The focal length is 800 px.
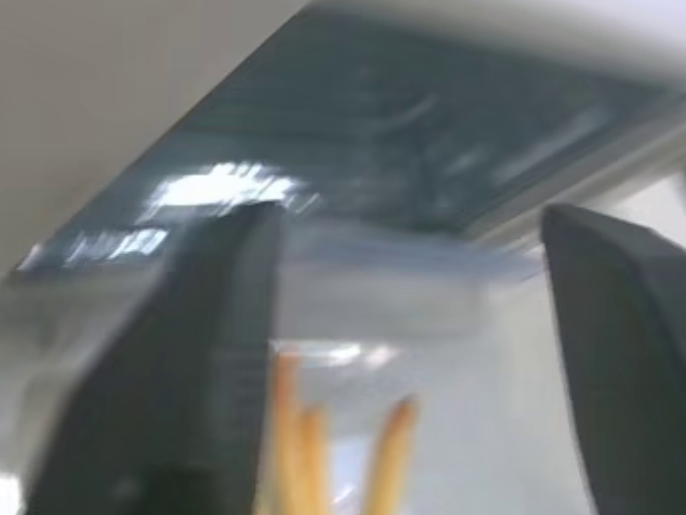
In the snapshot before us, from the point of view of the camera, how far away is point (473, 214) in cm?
29.7

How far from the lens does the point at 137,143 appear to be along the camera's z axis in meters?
0.104

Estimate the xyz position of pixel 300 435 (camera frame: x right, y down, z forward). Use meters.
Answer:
(-0.013, 0.054, 0.249)

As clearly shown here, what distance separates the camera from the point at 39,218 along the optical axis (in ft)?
0.414

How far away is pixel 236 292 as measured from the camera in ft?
0.257

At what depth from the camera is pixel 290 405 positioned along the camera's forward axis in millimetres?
255

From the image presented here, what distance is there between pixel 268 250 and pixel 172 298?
0.020 m

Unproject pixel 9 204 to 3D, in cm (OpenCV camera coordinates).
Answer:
(-5.3, -0.9, 12.6)

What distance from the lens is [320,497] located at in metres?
0.247

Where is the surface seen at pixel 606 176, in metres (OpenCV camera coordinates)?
(0.089, -0.028, 0.264)

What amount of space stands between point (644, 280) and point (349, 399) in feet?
0.685

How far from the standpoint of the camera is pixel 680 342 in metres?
0.067

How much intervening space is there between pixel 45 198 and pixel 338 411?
16.7 cm

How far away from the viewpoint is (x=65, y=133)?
0.358ft

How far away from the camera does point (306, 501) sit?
0.242 metres
